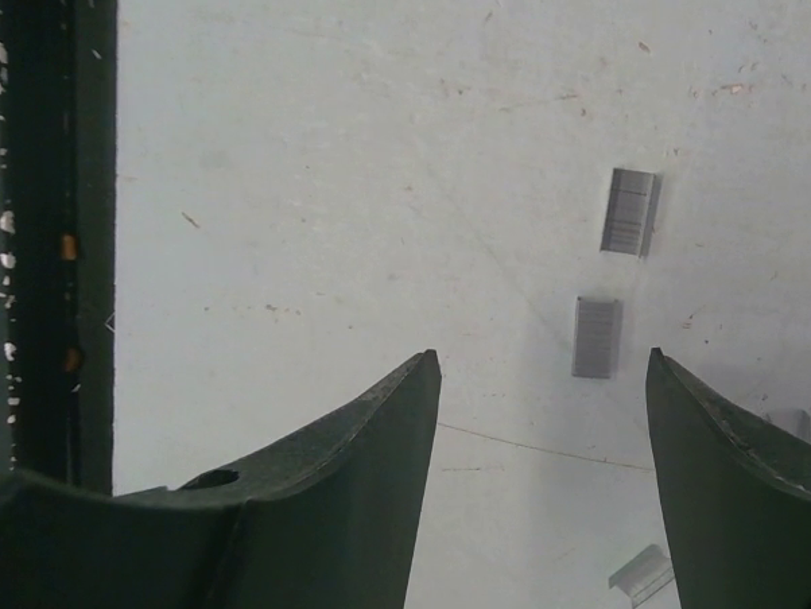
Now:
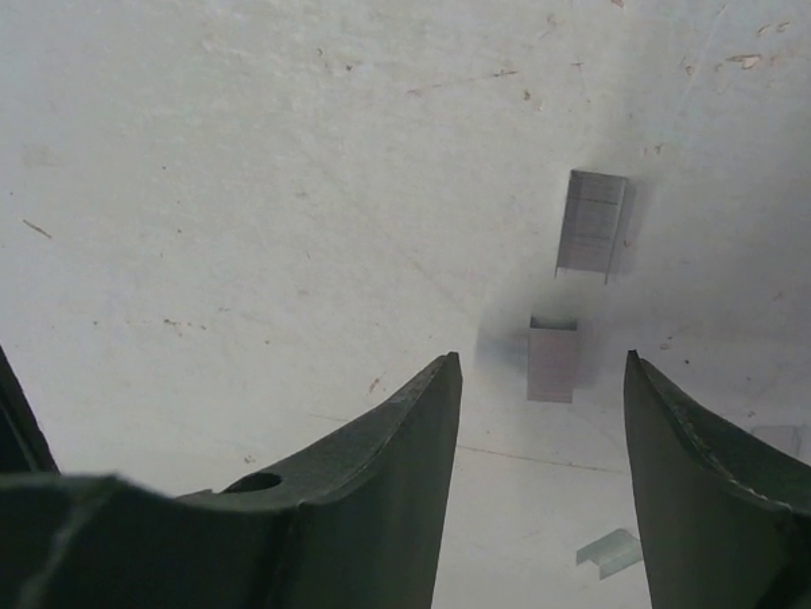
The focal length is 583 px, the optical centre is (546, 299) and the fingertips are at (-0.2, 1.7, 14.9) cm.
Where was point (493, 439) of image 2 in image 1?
[535, 431]
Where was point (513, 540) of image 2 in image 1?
[546, 564]
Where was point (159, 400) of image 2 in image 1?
[236, 392]
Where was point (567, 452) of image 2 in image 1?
[603, 443]
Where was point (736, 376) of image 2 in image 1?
[748, 356]
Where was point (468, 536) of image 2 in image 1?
[500, 560]
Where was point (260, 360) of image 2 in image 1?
[340, 346]
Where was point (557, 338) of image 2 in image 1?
[598, 315]
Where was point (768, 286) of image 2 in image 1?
[765, 266]
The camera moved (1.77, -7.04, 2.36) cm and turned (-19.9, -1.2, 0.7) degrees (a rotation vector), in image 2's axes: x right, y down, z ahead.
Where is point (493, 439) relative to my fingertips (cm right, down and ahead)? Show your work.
Match in image 1: (535, 431)
Lens distortion: small
With the camera's turn undone = (535, 431) rotated by (19.9, 1.2, -0.7) degrees = (548, 226)
Shift in y = 226 − 439 = -213 px
Pixels from centre = 226 − 299 = -73 px
Depth = (focal length × move down − pixels from centre × move ahead) ÷ shift = (583 × (-7.04) − (-73) × 2.36) ÷ (-213) = (-4104.32 − (-172.28)) ÷ (-213) = -3932.04 ÷ (-213) = 18.5 cm
Right of the camera = (x − centre x) × depth ÷ focal length = (493 − 546) × 18.5 ÷ 583 = -1.7 cm
Down from the camera = (y − centre y) × depth ÷ focal length = (439 − 299) × 18.5 ÷ 583 = 4.4 cm
Offset = (right, down, depth) − fingertips = (-1.7, 4.4, 18.5) − (-0.2, 1.7, 14.9) = (-1.5, 2.7, 3.6) cm
Between the fingers? no
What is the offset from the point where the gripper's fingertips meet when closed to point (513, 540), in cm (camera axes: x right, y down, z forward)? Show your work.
Match in image 1: (546, 564)
Lens distortion: small
With the camera's turn undone = (546, 564) rotated by (19.9, 1.2, -0.7) degrees = (560, 345)
Shift in y = 345 − 540 = -195 px
Pixels from centre = 345 − 299 = 46 px
Depth = (focal length × move down − pixels from centre × move ahead) ÷ shift = (583 × (-7.04) − 46 × 2.36) ÷ (-195) = (-4104.32 − 108.56) ÷ (-195) = -4212.88 ÷ (-195) = 21.6 cm
Right of the camera = (x − centre x) × depth ÷ focal length = (513 − 546) × 21.6 ÷ 583 = -1.2 cm
Down from the camera = (y − centre y) × depth ÷ focal length = (540 − 299) × 21.6 ÷ 583 = 8.9 cm
Offset = (right, down, depth) − fingertips = (-1.2, 8.9, 21.6) − (-0.2, 1.7, 14.9) = (-1.0, 7.2, 6.7) cm
Between the fingers? no
